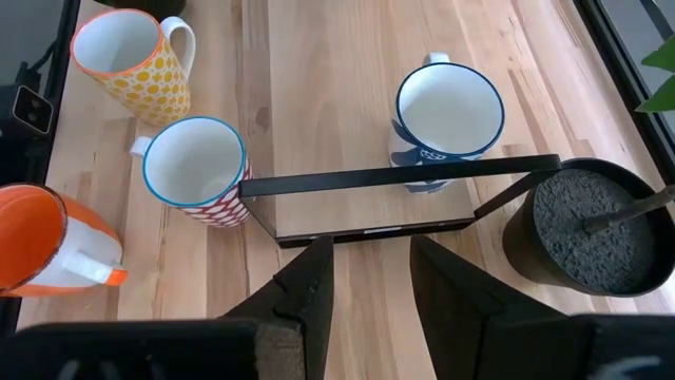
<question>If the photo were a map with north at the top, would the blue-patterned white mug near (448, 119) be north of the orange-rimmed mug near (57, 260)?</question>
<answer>yes</answer>
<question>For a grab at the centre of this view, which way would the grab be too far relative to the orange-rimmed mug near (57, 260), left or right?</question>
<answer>right</answer>
